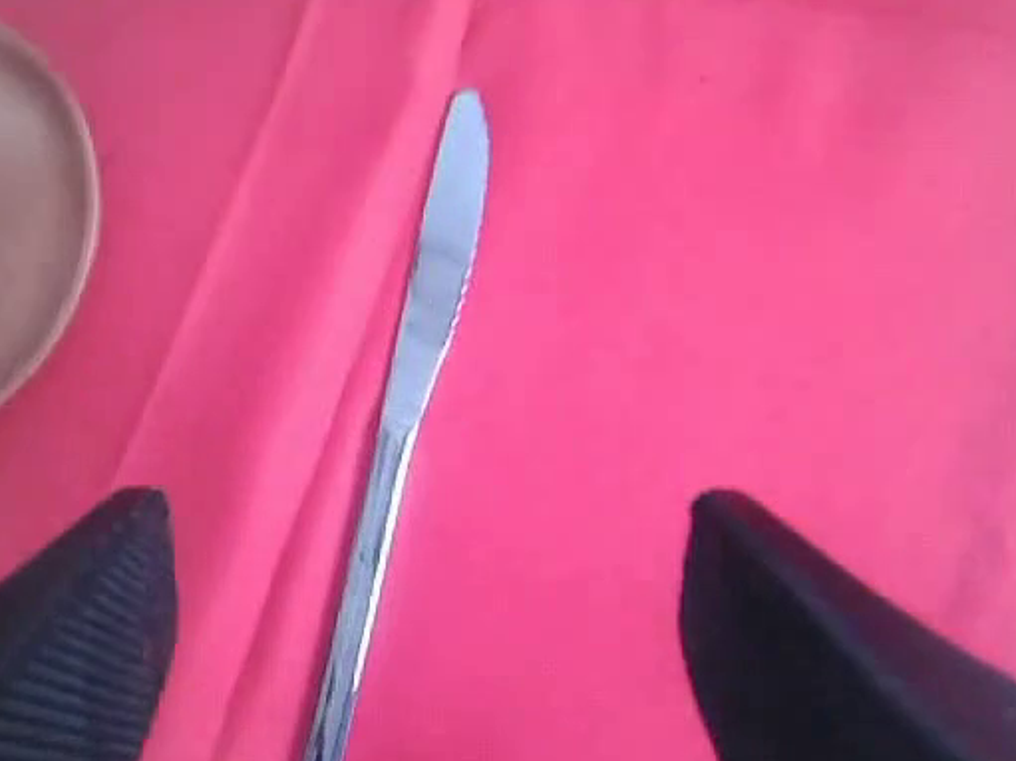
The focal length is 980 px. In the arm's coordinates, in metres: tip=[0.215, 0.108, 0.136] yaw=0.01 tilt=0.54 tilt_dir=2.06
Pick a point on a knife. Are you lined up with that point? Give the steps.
Knife: pixel (458, 187)
Going straight down, the gripper lands at: (569, 477)
Offset right in the picture ≈ -0.032 m
Offset up in the picture ≈ 0.082 m
Picture right, in the arm's axes = (cos(yaw), sin(yaw)) = (cos(0.01), sin(0.01)) = (1.000, 0.010)
Picture up, in the arm's axes = (-sin(yaw), cos(yaw)) = (-0.010, 1.000)
Move = offset right · picture right + offset up · picture up = -0.032 · (1.000, 0.010) + 0.082 · (-0.010, 1.000) = (-0.033, 0.082) m
Goal = tip + move = (0.215, 0.108) + (-0.033, 0.082) = (0.182, 0.190) m
Distance to move = √((-0.033)² + 0.082²) = 0.088 m
Lined up (within 0.02 m)? 0.088 ≥ 0.02, so no
